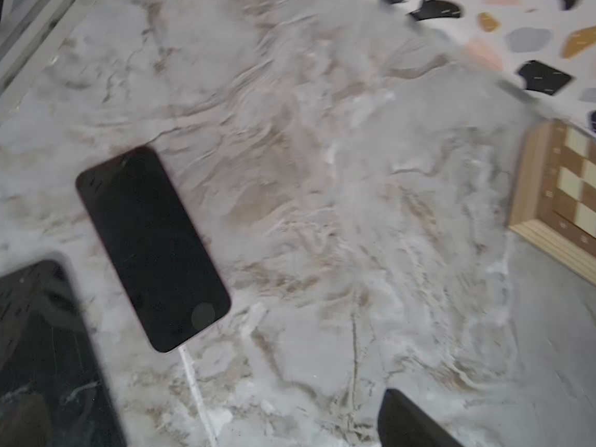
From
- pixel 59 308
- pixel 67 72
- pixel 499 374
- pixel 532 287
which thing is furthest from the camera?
pixel 532 287

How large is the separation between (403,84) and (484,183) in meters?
0.128

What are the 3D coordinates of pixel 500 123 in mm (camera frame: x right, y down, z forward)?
(215, -105, 451)

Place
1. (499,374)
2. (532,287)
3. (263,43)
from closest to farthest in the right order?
(263,43) → (499,374) → (532,287)

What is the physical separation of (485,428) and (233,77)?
0.367m

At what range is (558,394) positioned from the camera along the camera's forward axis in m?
0.397

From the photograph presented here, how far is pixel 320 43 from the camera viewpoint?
37.5 cm

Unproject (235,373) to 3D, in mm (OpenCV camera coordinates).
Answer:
(-50, 108, 271)

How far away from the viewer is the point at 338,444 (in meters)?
0.294

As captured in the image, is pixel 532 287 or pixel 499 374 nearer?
pixel 499 374

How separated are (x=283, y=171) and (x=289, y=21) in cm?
15.7

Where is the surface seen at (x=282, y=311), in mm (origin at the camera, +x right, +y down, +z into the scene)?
(-16, 68, 297)

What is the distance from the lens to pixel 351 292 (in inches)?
12.88

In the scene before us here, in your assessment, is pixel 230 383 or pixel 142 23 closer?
pixel 230 383

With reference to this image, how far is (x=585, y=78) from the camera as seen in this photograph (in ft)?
1.585

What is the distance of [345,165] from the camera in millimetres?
354

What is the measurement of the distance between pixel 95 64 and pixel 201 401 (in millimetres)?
276

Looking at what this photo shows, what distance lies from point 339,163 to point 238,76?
0.124 meters

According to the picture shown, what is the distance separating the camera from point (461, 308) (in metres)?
0.373

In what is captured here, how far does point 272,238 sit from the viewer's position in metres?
0.307

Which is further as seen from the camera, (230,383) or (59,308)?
(230,383)

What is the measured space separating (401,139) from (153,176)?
254mm

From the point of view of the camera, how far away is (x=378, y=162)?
0.371 metres
